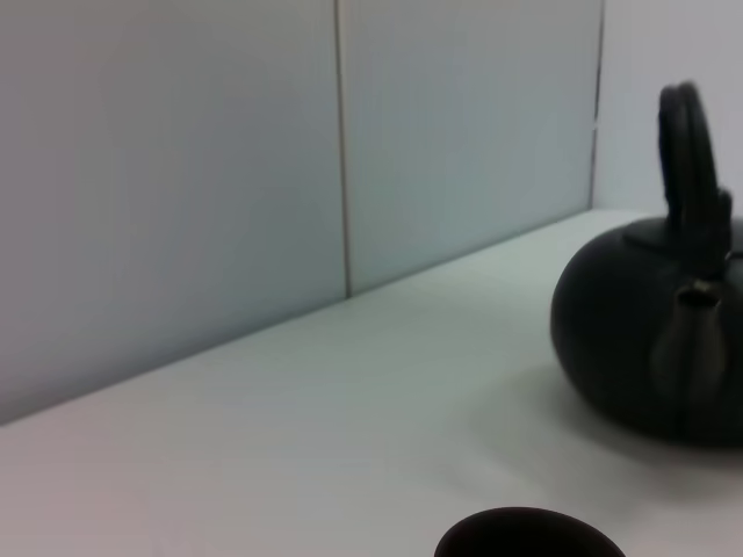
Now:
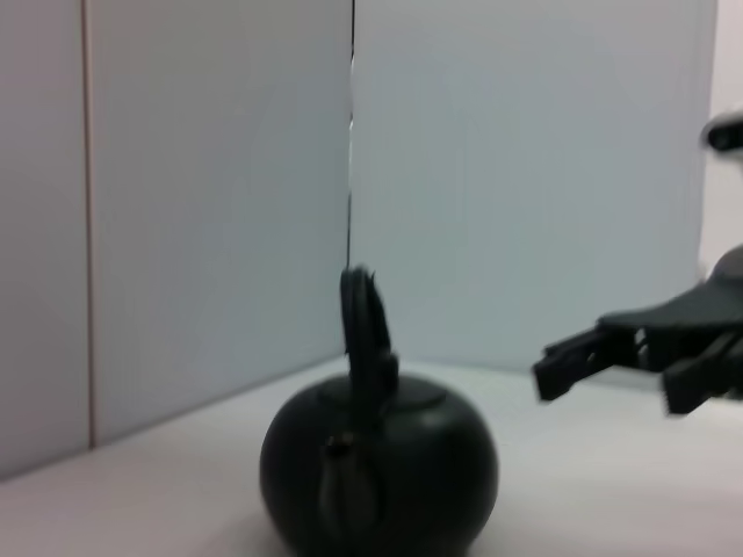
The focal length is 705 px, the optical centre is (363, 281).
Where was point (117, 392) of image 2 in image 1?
[370, 243]
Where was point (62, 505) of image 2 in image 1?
[334, 348]
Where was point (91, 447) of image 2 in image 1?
[348, 296]
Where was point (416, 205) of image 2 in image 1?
[688, 30]
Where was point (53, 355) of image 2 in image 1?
[312, 202]
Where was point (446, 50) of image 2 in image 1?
out of view
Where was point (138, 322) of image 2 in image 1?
[387, 169]
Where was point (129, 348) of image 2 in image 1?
[379, 198]
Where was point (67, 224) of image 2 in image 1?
[320, 62]
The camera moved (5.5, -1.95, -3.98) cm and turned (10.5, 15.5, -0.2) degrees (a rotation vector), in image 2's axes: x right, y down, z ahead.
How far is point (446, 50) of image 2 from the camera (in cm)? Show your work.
Same point in image 1: out of view, so can't triangulate
Depth by eye ≈ 81.7 cm
